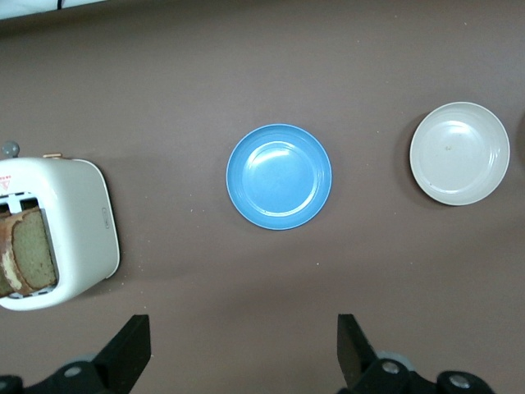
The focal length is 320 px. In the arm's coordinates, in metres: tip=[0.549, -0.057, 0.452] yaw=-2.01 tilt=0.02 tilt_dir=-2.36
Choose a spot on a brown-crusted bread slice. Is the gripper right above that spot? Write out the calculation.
Brown-crusted bread slice: at (26, 264)
Where the gripper would land: (255, 210)
Error right in the picture ≈ -0.294 m
Error up in the picture ≈ -0.039 m
Picture right, in the arm's axes = (cos(yaw), sin(yaw)) = (cos(-2.01), sin(-2.01)) = (-0.425, -0.905)
Picture up, in the arm's axes = (-sin(yaw), cos(yaw)) = (0.905, -0.425)
Move = error right × picture right + error up × picture up = -0.294 × (-0.425, -0.905) + (-0.039) × (0.905, -0.425) = (0.090, 0.283) m
New position = tip + move = (0.549, -0.057) + (0.090, 0.283) = (0.639, 0.226) m
Length of the move = √(0.090² + 0.283²) = 0.297 m
Lined up (within 0.02 m)? 0.297 ≥ 0.02, so no
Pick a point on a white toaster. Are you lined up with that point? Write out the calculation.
White toaster: at (68, 189)
Where the gripper would land: (255, 210)
Error right in the picture ≈ -0.282 m
Error up in the picture ≈ 0.054 m
Picture right, in the arm's axes = (cos(yaw), sin(yaw)) = (cos(-2.01), sin(-2.01)) = (-0.425, -0.905)
Picture up, in the arm's axes = (-sin(yaw), cos(yaw)) = (0.905, -0.425)
Move = error right × picture right + error up × picture up = -0.282 × (-0.425, -0.905) + 0.054 × (0.905, -0.425) = (0.169, 0.232) m
New position = tip + move = (0.549, -0.057) + (0.169, 0.232) = (0.718, 0.175) m
Length of the move = √(0.169² + 0.232²) = 0.287 m
Lined up (within 0.02 m)? 0.287 ≥ 0.02, so no
